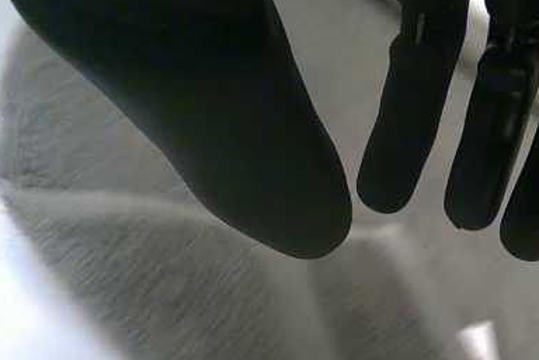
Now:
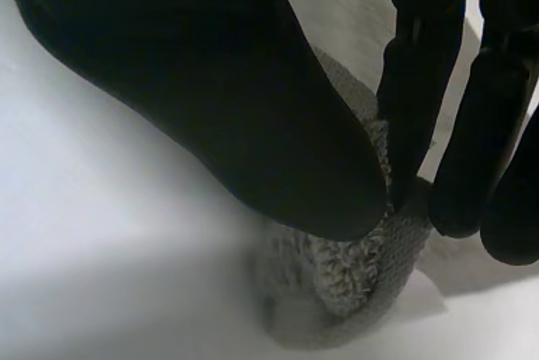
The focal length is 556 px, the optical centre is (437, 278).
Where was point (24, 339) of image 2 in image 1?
out of view
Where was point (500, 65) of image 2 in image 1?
moved
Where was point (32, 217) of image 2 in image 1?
out of view
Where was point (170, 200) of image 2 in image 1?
out of view
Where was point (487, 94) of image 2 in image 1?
moved
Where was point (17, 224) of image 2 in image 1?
out of view
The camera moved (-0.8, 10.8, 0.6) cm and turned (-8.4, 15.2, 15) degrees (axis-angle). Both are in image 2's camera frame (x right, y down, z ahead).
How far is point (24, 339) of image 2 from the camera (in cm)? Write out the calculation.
Same point in image 1: out of view, so can't triangulate
Estimated depth ≈ 12.9 cm
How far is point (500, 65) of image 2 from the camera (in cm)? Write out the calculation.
Same point in image 1: it moved, so can't triangulate
Estimated depth ≈ 13.4 cm
